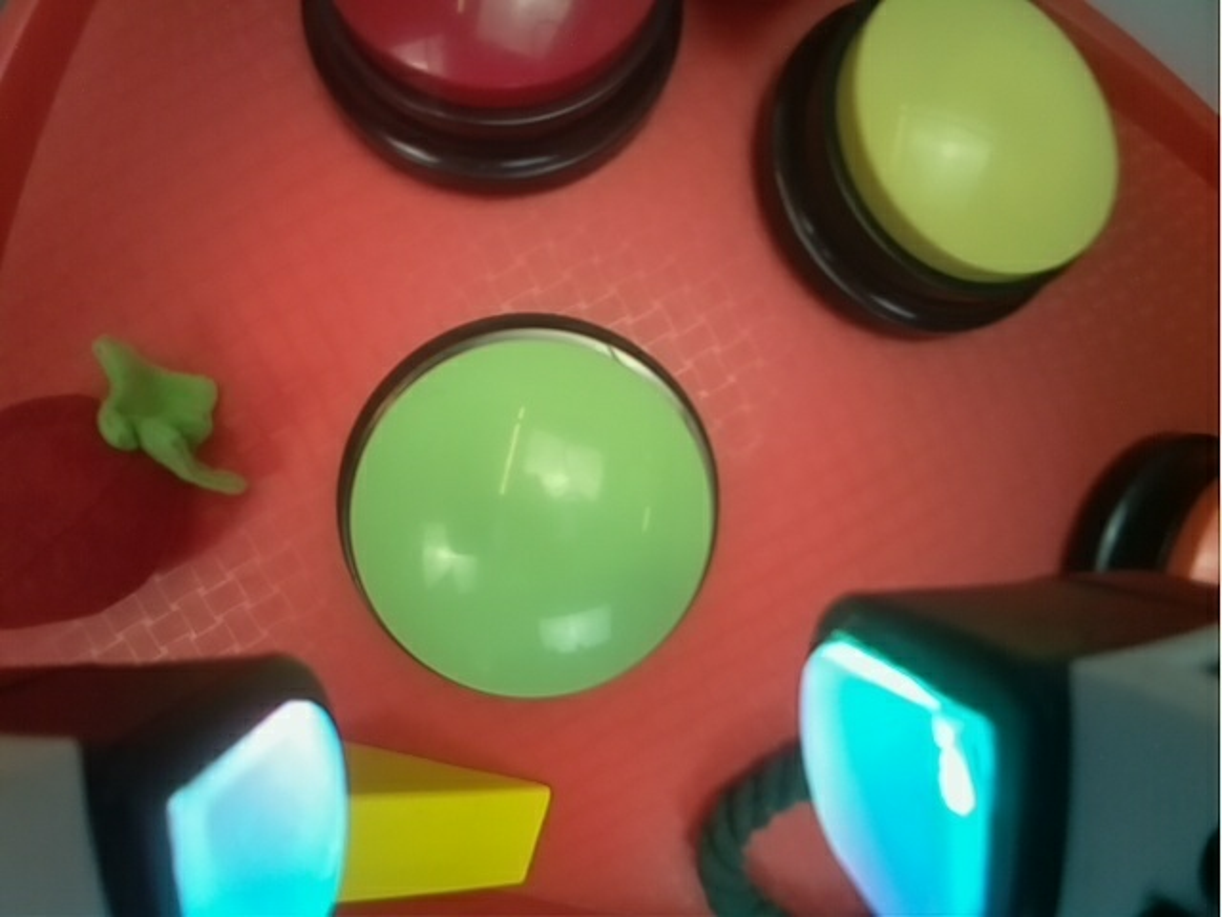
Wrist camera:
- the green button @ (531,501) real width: 7.2 cm
